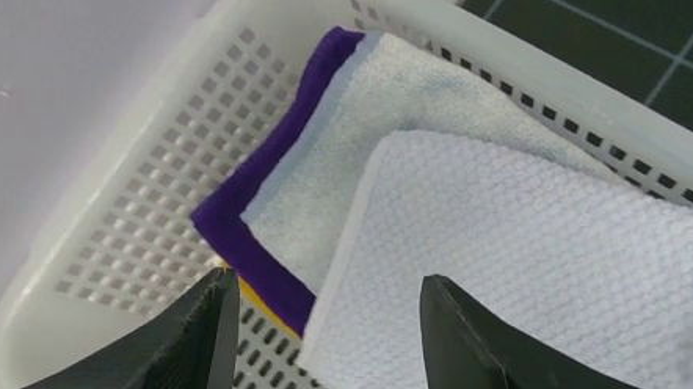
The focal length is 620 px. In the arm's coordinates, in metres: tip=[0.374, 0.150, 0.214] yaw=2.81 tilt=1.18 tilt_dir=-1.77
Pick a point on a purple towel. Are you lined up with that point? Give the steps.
Purple towel: at (218, 220)
Going straight down, the gripper lands at: (410, 332)
Error right in the image ≈ -0.098 m
Error up in the image ≈ 0.059 m
Image right, in the arm's axes = (cos(yaw), sin(yaw)) = (cos(2.81), sin(2.81)) = (-0.946, 0.326)
Image up, in the arm's axes = (-sin(yaw), cos(yaw)) = (-0.326, -0.946)
Move = error right · image right + error up · image up = -0.098 · (-0.946, 0.326) + 0.059 · (-0.326, -0.946) = (0.073, -0.088) m
New position = tip + move = (0.374, 0.150) + (0.073, -0.088) = (0.447, 0.062) m
Distance to move = √(0.073² + (-0.088)²) = 0.114 m
Lined up (within 0.02 m)? 0.114 ≥ 0.02, so no
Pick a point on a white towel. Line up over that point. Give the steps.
White towel: at (674, 298)
Going straight down, the gripper lands at: (410, 332)
Error right in the image ≈ 0.094 m
Error up in the image ≈ 0.007 m
Image right, in the arm's axes = (cos(yaw), sin(yaw)) = (cos(2.81), sin(2.81)) = (-0.946, 0.326)
Image up, in the arm's axes = (-sin(yaw), cos(yaw)) = (-0.326, -0.946)
Move = error right · image right + error up · image up = 0.094 · (-0.946, 0.326) + 0.007 · (-0.326, -0.946) = (-0.091, 0.024) m
New position = tip + move = (0.374, 0.150) + (-0.091, 0.024) = (0.283, 0.174) m
Distance to move = √((-0.091)² + 0.024²) = 0.094 m
Lined up before moving (within 0.02 m)? 0.094 ≥ 0.02, so no
